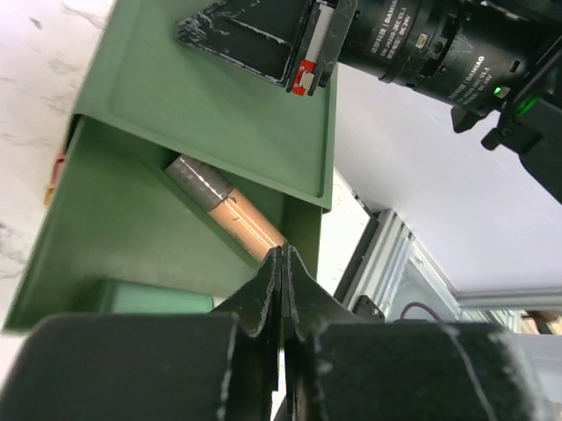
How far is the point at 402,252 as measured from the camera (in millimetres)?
703

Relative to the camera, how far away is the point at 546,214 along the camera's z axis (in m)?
0.561

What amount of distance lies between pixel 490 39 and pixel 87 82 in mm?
221

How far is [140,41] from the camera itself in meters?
0.209

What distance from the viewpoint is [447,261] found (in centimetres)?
75.1

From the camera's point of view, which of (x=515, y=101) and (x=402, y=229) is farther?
(x=402, y=229)

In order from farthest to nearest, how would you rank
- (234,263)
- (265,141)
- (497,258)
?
(497,258) → (234,263) → (265,141)

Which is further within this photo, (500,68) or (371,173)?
(371,173)

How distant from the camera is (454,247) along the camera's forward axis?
0.711 m

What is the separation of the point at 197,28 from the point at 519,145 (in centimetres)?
20.7

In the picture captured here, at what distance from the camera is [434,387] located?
0.031 meters

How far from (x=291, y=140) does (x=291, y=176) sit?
3.0 centimetres

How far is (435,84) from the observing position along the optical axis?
0.205 metres

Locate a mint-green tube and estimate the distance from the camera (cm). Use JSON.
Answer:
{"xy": [149, 296], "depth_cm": 22.3}

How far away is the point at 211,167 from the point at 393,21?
0.154m

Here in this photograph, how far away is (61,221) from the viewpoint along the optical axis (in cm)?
20.3

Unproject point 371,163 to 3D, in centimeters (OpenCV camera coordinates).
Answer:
(16.5, -9.5, 66.7)

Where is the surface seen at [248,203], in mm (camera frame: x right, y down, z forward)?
(-30, -8, 282)
